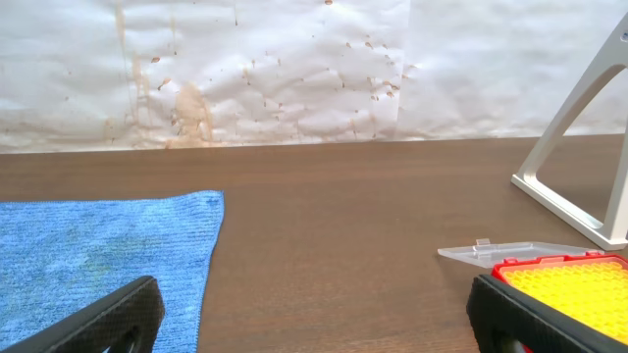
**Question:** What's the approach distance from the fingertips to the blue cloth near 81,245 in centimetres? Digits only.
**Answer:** 19

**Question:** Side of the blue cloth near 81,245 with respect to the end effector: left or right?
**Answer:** left

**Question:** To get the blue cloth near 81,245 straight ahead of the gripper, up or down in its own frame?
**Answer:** down

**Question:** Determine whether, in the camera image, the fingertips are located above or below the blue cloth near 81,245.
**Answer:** below

